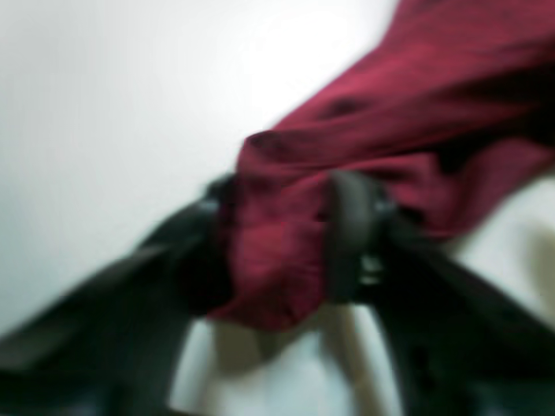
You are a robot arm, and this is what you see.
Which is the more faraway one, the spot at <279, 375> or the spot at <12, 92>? Between the spot at <279, 375> and the spot at <12, 92>, the greater distance from the camera belongs to the spot at <12, 92>.
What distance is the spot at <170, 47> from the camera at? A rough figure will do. The scene depth at the spot at <170, 47> is 16 centimeters.
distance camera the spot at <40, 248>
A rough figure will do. The image puts the spot at <40, 248> at a depth of 15 centimeters.
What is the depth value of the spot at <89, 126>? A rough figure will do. The spot at <89, 126> sits 15 centimeters from the camera.
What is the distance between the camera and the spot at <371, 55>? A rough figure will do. The camera is separated from the spot at <371, 55> by 14 centimeters.
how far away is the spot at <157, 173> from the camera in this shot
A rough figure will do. Relative to the camera, the spot at <157, 173> sits at a depth of 15 centimeters.
